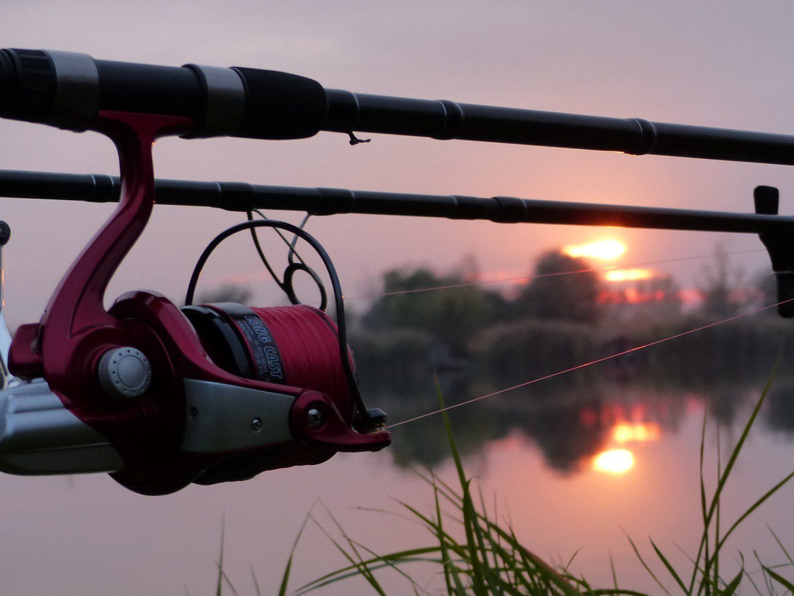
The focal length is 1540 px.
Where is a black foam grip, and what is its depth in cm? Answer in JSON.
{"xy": [281, 105], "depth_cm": 51.9}
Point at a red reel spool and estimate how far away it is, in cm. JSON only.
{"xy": [276, 347], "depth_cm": 53.6}
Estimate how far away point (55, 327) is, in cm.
48.4
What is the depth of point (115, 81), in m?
0.48
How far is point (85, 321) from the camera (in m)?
0.49
